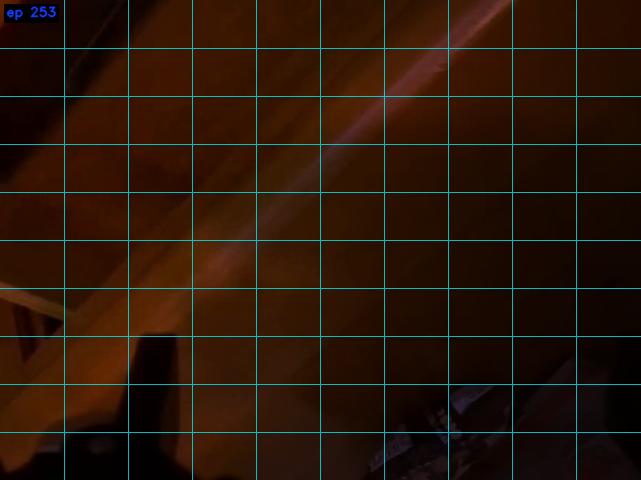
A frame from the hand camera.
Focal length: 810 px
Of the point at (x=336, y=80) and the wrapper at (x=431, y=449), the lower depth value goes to the point at (x=336, y=80).
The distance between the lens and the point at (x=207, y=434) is 39.3 centimeters.
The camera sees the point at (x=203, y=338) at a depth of 34.5 centimeters.
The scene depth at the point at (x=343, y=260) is 34.8 centimeters.
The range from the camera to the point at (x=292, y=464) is 44.6 centimeters.
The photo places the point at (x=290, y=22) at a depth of 55.3 centimeters.
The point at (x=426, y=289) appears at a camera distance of 38.6 centimeters.
